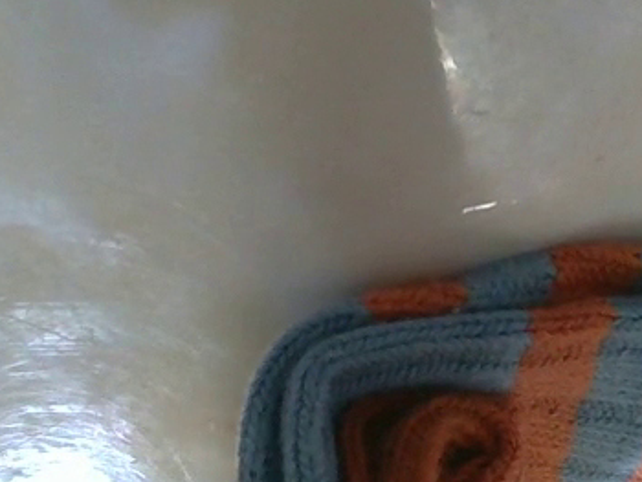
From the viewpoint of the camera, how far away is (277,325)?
0.270 feet

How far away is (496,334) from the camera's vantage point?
0.259ft

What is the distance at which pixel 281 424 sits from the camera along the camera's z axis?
0.075m

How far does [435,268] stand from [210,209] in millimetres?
26

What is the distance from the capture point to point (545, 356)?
81 millimetres

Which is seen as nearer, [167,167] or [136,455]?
[167,167]

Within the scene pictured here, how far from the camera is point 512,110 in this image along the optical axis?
6.5 centimetres

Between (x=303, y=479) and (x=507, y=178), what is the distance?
0.036 metres

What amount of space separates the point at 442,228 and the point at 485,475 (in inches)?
1.13

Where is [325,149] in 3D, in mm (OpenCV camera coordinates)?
(0, -8, 65)

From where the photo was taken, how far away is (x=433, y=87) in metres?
0.062

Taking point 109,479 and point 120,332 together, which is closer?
point 120,332

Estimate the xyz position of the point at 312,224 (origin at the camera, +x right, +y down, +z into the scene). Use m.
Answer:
(-0.001, -0.002, 0.072)

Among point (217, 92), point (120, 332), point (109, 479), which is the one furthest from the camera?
point (109, 479)

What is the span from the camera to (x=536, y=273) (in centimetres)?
7.8

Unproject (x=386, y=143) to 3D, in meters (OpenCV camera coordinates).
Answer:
(0.006, -0.009, 0.065)

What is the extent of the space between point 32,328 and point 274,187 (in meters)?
0.032

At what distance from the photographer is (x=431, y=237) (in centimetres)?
7.5

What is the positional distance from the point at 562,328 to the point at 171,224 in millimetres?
44

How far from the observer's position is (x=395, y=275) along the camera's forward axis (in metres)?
0.079

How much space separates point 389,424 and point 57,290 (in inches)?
1.51

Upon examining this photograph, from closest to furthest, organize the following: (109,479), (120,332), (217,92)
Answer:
(217,92), (120,332), (109,479)
